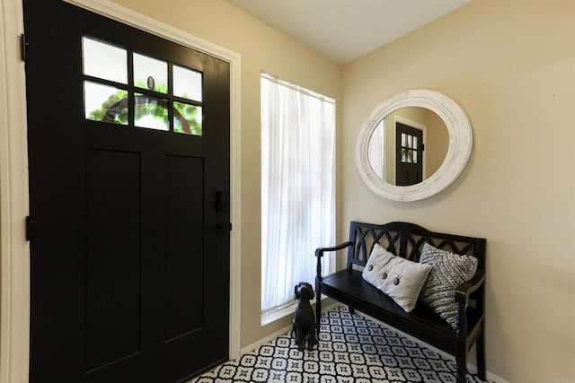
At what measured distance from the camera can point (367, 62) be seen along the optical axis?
225 centimetres

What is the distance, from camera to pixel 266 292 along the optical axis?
6.53 feet

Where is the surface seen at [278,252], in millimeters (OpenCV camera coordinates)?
(-82, 529, 2055)

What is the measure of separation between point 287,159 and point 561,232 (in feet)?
5.89

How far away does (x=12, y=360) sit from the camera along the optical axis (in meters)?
1.03

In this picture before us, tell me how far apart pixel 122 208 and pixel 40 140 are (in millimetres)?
448

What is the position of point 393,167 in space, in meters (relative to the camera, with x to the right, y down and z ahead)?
(0.92, -0.21, 2.06)

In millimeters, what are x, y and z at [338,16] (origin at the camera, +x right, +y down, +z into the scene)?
(380, -1311, 1777)

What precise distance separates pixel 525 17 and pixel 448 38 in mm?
403

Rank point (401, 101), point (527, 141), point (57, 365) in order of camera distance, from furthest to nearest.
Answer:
point (401, 101) > point (527, 141) > point (57, 365)

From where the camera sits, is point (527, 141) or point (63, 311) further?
point (527, 141)

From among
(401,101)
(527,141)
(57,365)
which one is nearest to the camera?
(57,365)

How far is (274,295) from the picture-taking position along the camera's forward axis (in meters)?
2.05

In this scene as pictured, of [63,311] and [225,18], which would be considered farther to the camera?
[225,18]

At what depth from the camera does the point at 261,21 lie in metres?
1.83

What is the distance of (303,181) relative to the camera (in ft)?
7.29

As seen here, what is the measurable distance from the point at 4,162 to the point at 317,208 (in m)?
2.03

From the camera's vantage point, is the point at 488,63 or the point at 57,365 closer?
the point at 57,365

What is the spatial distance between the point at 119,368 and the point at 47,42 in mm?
1670

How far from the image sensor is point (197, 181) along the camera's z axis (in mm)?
1543

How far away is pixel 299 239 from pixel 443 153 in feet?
4.43

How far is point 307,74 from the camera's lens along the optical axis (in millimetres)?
2170

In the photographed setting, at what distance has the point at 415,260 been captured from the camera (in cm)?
187
